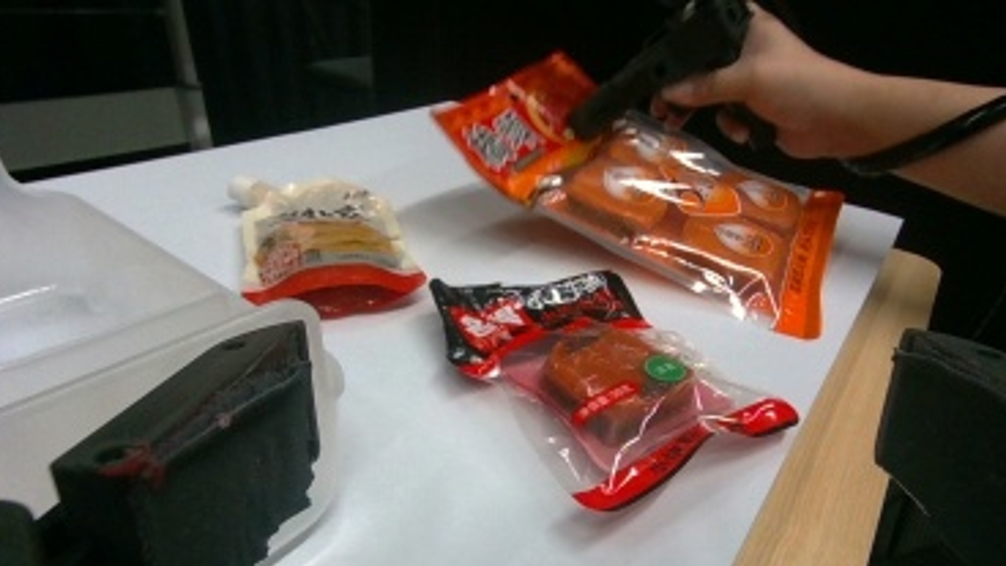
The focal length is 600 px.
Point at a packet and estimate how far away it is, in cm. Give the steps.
Pixel: (329, 261)
Opposite edges: (244, 248), (403, 248)
Size in pixels = 403 - 244 = 159 px
Physical size ≈ 8.8 cm
Distance = focal length · physical size / size in pixels = 600 · 8.8 / 159 = 33.2 cm
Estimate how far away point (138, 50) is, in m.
1.720
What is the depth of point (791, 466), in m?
0.265
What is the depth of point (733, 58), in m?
0.388
